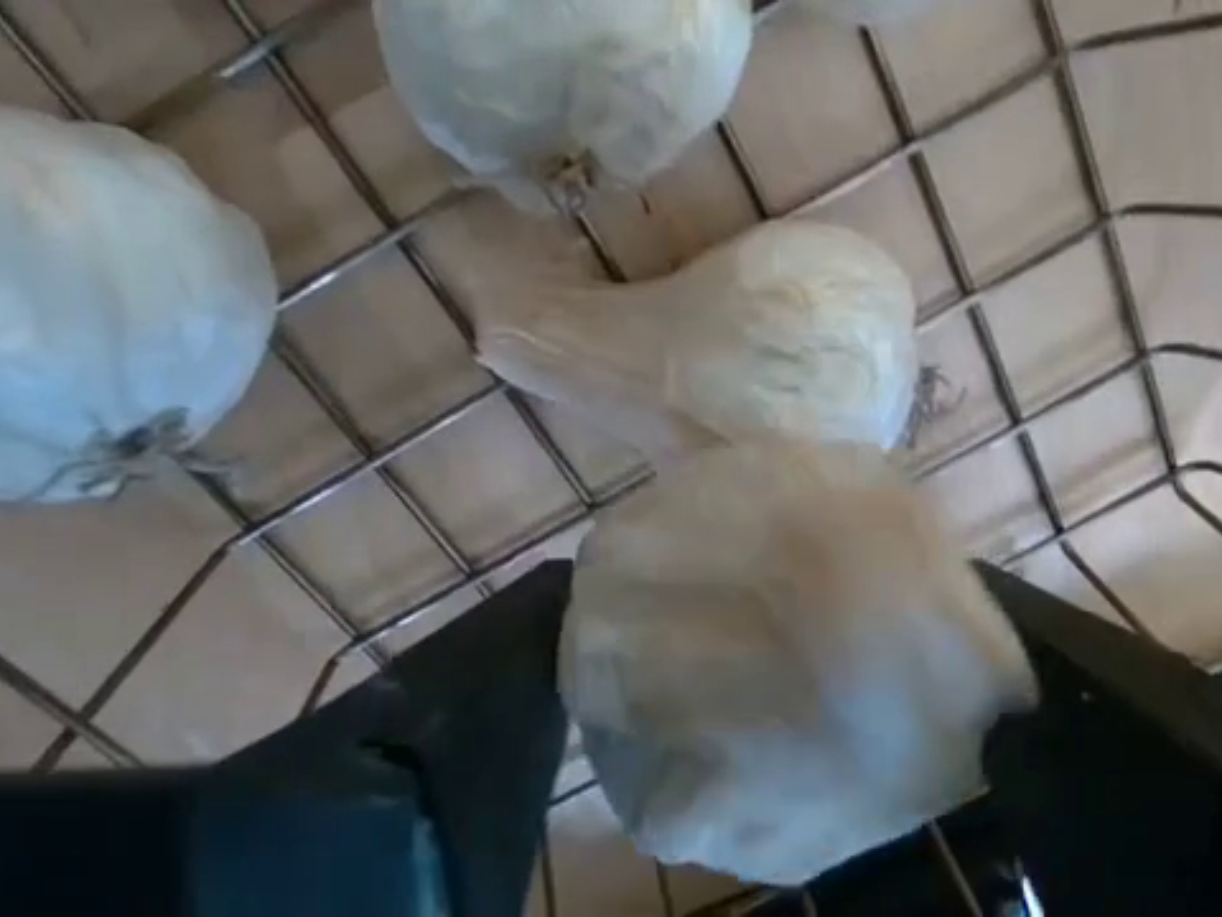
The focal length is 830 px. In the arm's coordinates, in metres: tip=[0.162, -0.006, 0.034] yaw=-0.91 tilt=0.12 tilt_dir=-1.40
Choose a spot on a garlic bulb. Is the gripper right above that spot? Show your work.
Garlic bulb: pixel (795, 671)
Where the gripper would land: (774, 596)
Error right in the image ~ -0.003 m
Error up in the image ~ 0.007 m (measured parallel to the ground, though from here the point appears below the landing spot)
Image right, in the arm's axes = (cos(yaw), sin(yaw)) = (cos(-0.91), sin(-0.91)) = (0.614, -0.790)
Image up, in the arm's axes = (-sin(yaw), cos(yaw)) = (0.790, 0.614)
Move = error right * image right + error up * image up = -0.003 * (0.614, -0.790) + 0.007 * (0.790, 0.614) = (0.004, 0.007) m
Goal = tip + move = (0.162, -0.006) + (0.004, 0.007) = (0.166, 0.001) m
Length of the move = sqrt(0.004**2 + 0.007**2) = 0.008 m
Lined up (within 0.02 m)? 0.008 < 0.02, so yes
